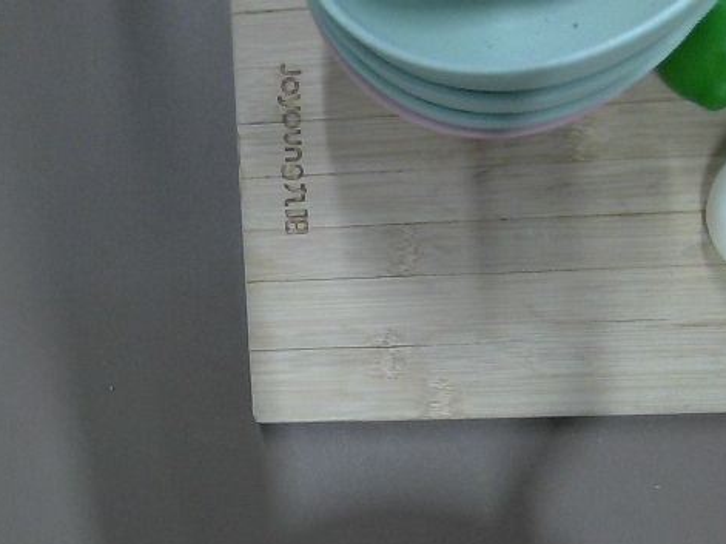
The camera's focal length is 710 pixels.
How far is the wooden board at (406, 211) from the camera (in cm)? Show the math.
True size ~ 19.3 cm
Endpoints: (242, 211), (700, 211)
Size in the image = 700 - 242 = 458 px
Depth = focal length * true size / size in the image = 710 * 19.3 / 458 = 29.9 cm
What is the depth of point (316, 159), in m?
0.306
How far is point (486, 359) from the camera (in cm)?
31.4
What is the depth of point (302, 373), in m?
0.321
